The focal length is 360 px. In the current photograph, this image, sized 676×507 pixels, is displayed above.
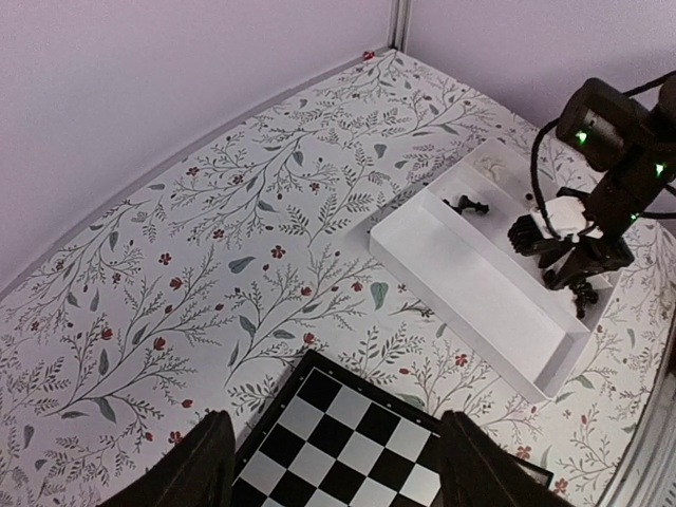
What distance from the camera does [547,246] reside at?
0.30m

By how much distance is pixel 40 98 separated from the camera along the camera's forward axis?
0.30 meters

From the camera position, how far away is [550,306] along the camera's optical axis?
358mm

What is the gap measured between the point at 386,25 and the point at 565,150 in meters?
0.45

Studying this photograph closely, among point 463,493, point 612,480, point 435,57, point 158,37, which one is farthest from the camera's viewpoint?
point 435,57

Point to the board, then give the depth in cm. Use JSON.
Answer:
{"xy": [349, 444], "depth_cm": 28.9}

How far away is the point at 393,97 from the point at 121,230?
478 mm

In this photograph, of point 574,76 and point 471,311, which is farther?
point 574,76

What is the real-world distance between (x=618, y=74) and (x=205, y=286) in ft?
2.28

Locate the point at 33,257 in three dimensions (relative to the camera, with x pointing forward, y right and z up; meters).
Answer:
(0.406, -0.449, -0.013)

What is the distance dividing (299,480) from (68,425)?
26.8 centimetres

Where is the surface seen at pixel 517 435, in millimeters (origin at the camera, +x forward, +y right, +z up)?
(300, 185, -190)

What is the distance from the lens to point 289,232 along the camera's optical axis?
0.43 meters

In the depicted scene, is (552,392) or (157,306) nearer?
(552,392)

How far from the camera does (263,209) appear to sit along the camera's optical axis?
44.6 cm

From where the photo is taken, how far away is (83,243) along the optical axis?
0.42m

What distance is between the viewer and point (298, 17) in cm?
51.4

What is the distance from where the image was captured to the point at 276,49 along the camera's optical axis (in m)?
0.53
